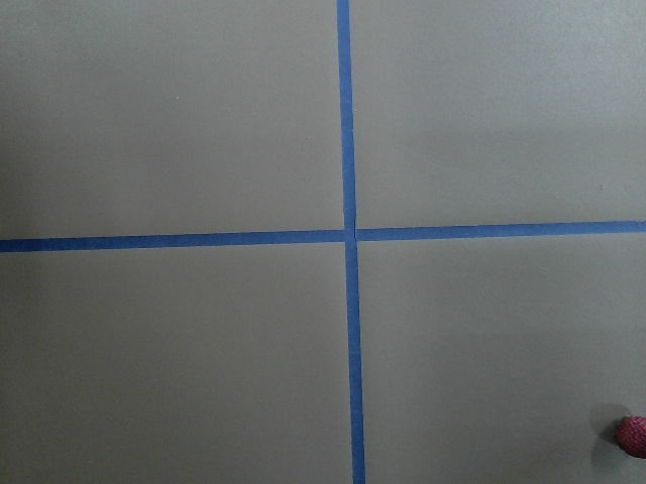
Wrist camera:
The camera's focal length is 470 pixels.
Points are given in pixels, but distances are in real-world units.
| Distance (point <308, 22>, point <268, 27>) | 1.2 in. |
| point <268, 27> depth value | 14.8 in. |
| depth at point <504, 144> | 14.9 in. |
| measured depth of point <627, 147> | 15.0 in. |
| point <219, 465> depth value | 14.6 in. |
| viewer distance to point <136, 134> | 14.6 in. |
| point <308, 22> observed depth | 14.8 in. |
